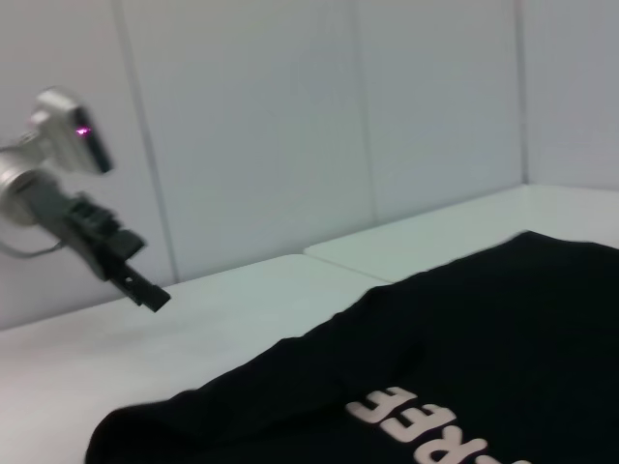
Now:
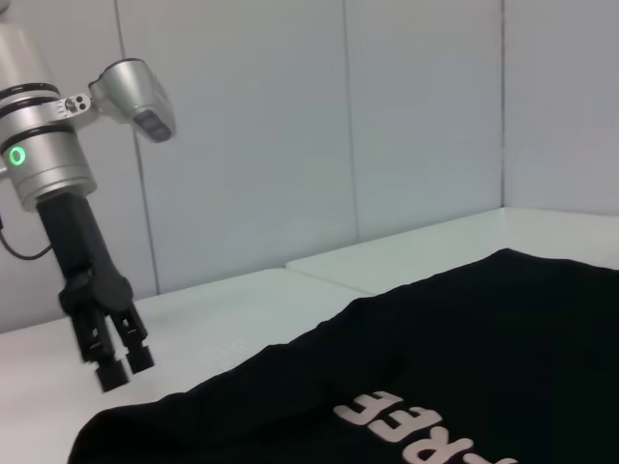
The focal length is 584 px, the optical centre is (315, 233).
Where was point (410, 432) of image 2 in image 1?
[423, 431]
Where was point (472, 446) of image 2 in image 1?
[486, 446]
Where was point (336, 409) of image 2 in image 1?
[348, 406]
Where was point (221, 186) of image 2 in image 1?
[235, 172]
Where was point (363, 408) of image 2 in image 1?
[375, 405]
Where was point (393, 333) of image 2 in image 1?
[408, 324]
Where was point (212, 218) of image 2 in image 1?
[227, 206]
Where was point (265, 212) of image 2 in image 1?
[281, 197]
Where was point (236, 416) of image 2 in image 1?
[249, 413]
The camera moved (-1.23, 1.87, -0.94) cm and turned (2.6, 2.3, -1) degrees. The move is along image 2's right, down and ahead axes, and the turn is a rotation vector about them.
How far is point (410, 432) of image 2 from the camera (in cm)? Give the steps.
In image 1: (423, 431)
Lens distortion: small
Corrected for the turn = (423, 431) rotated by (-2.6, -2.3, 1) degrees = (397, 461)
Parallax in y = 461 − 432 = 29 px
Pixels from centre = 461 − 233 = 228 px
Depth = (focal length × move down − pixels from centre × move ahead) ÷ parallax = (584 × 1.87 − 228 × (-0.94)) ÷ 29 = (1092.08 − (-214.32)) ÷ 29 = 1306.4 ÷ 29 = 45.0 cm
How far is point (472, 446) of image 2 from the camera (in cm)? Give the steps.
In image 1: (486, 446)
Lens distortion: small
Corrected for the turn = (486, 446) rotated by (-2.6, -2.3, 1) degrees = (460, 477)
Parallax in y = 477 − 446 = 31 px
Pixels from centre = 477 − 233 = 244 px
Depth = (focal length × move down − pixels from centre × move ahead) ÷ parallax = (584 × 1.87 − 244 × (-0.94)) ÷ 31 = (1092.08 − (-229.36)) ÷ 31 = 1321.44 ÷ 31 = 42.6 cm
